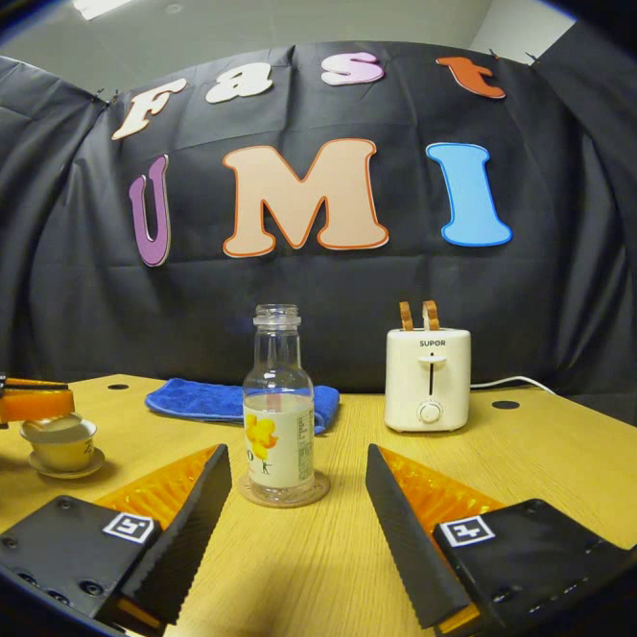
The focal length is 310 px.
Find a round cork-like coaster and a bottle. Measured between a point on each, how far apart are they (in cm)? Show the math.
Round cork-like coaster: at (318, 485), depth ≈ 26.5 cm
Bottle: at (275, 388), depth ≈ 23.1 cm
Gap across the image ≈ 13.4 cm
Depth gap = 26.5 - 23.1 = 3.4 cm
Straight-line distance = √(gap across the image² + depth gap²) = √(13.4² + 3.4²) = 13.8 cm
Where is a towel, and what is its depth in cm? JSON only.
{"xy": [186, 399], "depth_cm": 51.6}
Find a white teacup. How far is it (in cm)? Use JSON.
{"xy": [58, 436], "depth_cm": 20.8}
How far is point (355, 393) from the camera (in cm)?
65.9
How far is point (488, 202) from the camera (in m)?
0.542
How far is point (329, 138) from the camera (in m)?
0.623
